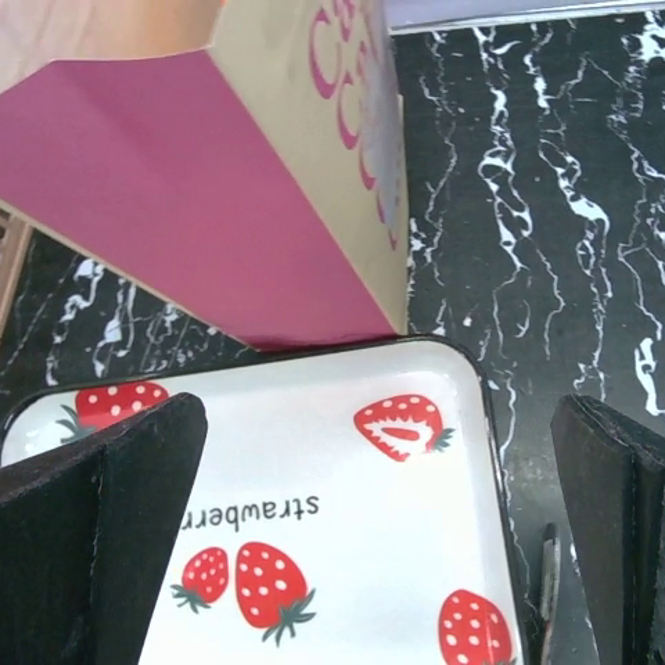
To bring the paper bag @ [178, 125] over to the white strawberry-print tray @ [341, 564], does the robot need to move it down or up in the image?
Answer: down
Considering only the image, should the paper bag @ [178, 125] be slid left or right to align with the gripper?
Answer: right
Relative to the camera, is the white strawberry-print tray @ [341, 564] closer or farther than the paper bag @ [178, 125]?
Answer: farther
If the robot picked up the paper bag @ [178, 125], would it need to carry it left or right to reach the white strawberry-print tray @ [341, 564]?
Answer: right
